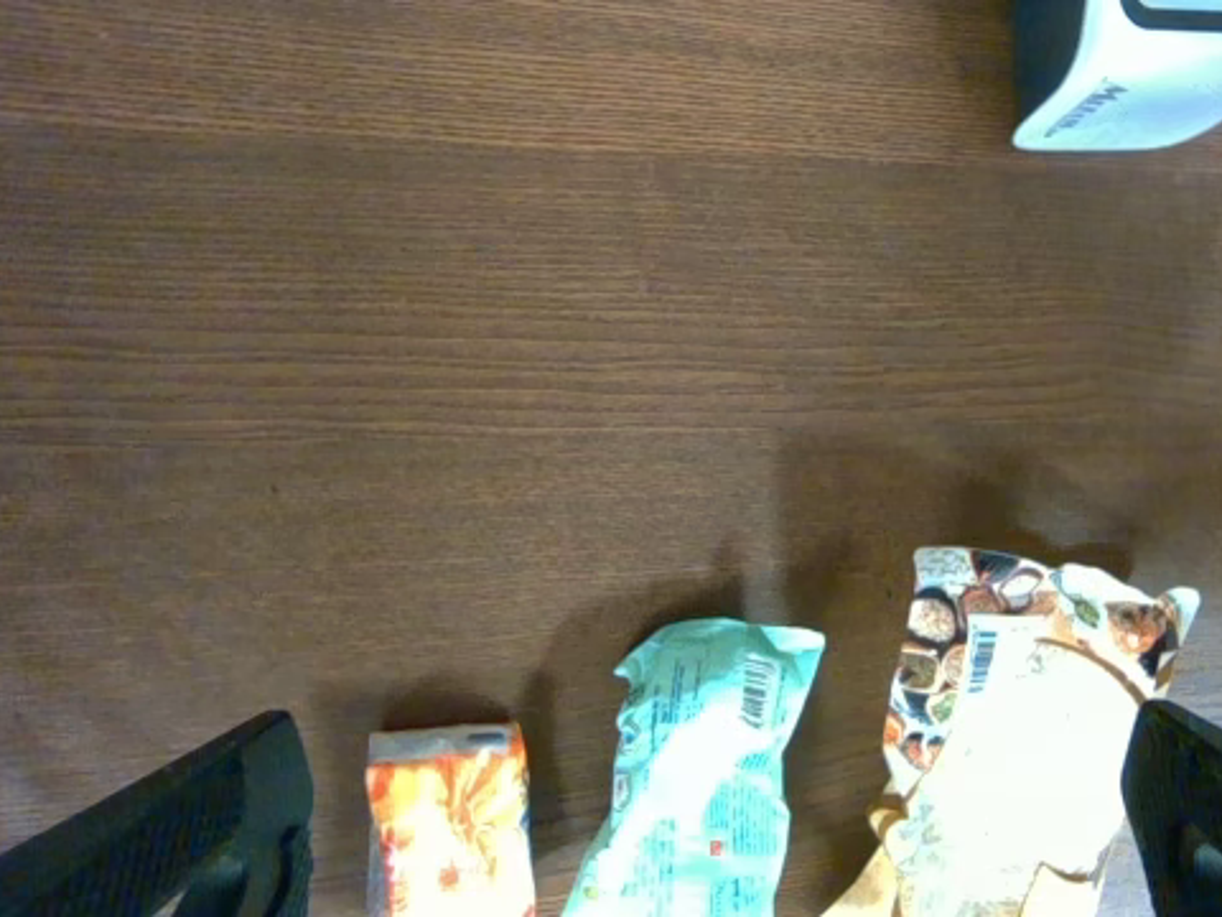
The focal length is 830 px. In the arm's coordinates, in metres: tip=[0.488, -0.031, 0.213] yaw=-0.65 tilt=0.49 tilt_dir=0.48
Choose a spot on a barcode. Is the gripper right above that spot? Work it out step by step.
Barcode: pixel (757, 666)
Going straight down, the gripper lands at: (589, 537)
Offset right in the image ≈ 0.055 m
Offset up in the image ≈ -0.042 m
Image right, in the arm's axes = (cos(yaw), sin(yaw)) = (cos(-0.65), sin(-0.65)) = (0.796, -0.605)
Image up, in the arm's axes = (-sin(yaw), cos(yaw)) = (0.605, 0.796)
Move = offset right × image right + offset up × image up = 0.055 × (0.796, -0.605) + (-0.042) × (0.605, 0.796) = (0.018, -0.067) m
Target = tip + move = (0.488, -0.031) + (0.018, -0.067) = (0.506, -0.098) m
Length of the move = √(0.018² + (-0.067)²) = 0.069 m
Lined up (within 0.02 m)? 0.069 ≥ 0.02, so no
